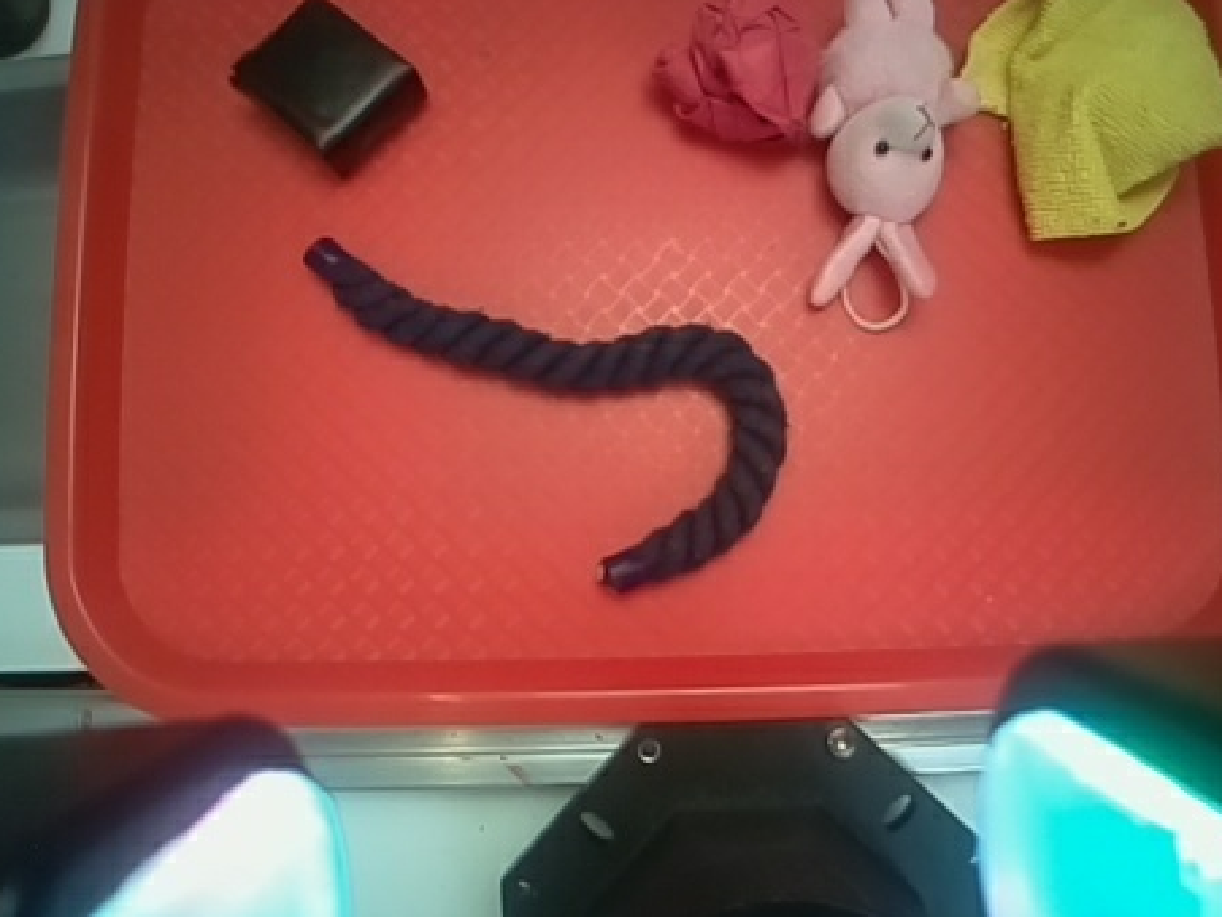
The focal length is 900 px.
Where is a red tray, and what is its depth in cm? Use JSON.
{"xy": [666, 658], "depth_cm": 28.6}
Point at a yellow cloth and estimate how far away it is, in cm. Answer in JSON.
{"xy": [1098, 79], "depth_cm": 27.6}
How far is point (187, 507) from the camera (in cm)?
28.9
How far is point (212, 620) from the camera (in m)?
0.286
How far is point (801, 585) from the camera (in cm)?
28.9
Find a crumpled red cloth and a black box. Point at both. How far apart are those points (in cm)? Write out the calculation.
Crumpled red cloth: pixel (739, 63), depth ≈ 27.0 cm
Black box: pixel (328, 79), depth ≈ 28.3 cm
Gap across the image ≈ 13.2 cm
Depth gap = 28.3 - 27.0 = 1.3 cm
Total distance = √(gap across the image² + depth gap²) = √(13.2² + 1.3²) = 13.3 cm
